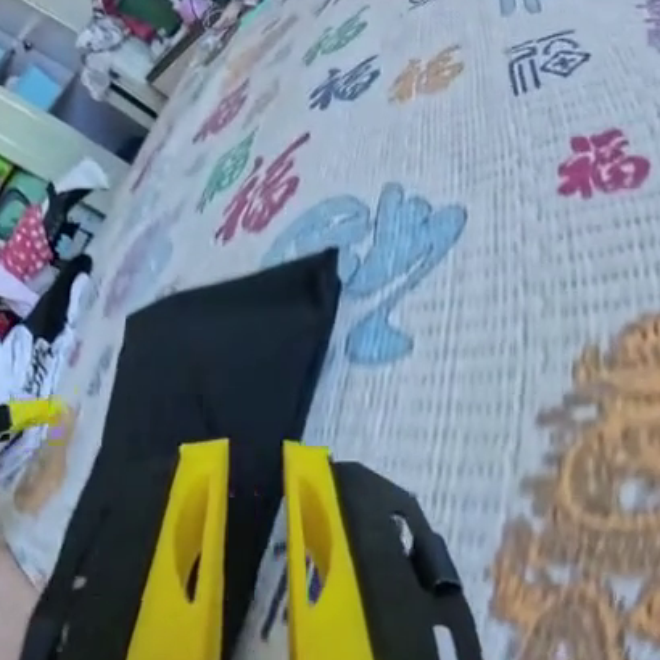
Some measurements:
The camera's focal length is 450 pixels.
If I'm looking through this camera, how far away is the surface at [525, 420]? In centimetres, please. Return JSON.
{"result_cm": 15.7}
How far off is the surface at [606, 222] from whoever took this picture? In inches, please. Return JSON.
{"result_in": 6.9}
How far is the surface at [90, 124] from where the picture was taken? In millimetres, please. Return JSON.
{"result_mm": 2419}
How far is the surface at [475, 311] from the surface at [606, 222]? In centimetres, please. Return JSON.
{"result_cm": 6.9}
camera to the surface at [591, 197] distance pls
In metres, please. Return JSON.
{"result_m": 0.185}
